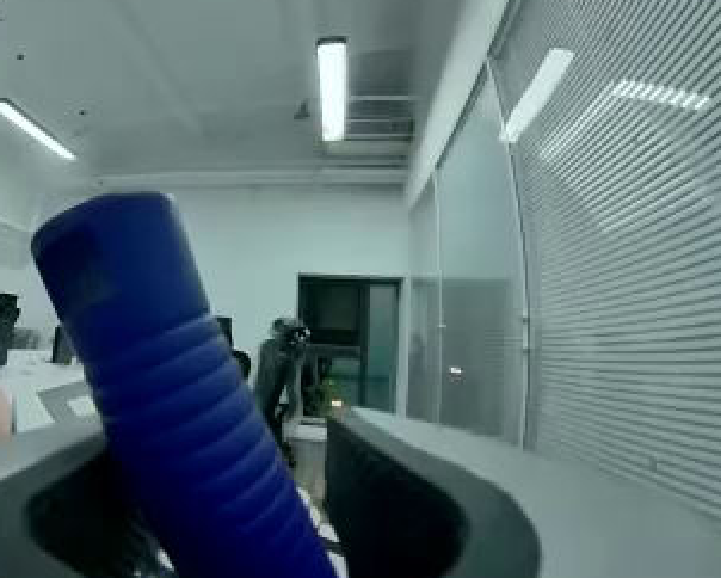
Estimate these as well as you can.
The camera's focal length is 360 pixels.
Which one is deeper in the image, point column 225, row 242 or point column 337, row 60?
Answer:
point column 225, row 242
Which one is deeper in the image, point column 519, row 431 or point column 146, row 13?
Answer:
point column 146, row 13
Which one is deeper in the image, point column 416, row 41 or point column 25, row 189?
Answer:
point column 25, row 189
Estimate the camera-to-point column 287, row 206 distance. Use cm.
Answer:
423
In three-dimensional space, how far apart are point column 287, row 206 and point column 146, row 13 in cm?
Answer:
266
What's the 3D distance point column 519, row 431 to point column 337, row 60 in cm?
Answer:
213
